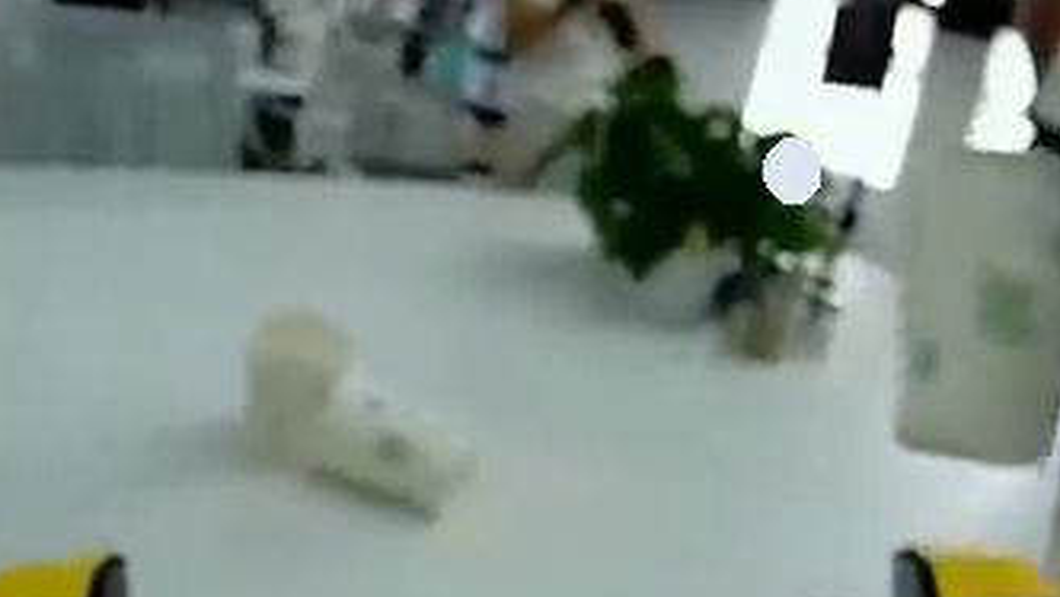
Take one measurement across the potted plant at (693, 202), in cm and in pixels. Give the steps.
Real size ~ 30.9 cm
Endpoints: (612, 91), (757, 289)
Size in the image = sqrt((757 - 612)**2 + (289 - 91)**2) = 245 px
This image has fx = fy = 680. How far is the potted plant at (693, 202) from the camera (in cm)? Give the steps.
Depth = focal length * real size / size in the image = 680 * 30.9 / 245 = 85.8 cm
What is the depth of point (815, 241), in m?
0.768
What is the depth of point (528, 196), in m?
1.489
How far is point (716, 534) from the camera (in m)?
0.428
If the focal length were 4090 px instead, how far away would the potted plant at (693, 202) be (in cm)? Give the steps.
Depth = focal length * real size / size in the image = 4090 * 30.9 / 245 = 515.8 cm
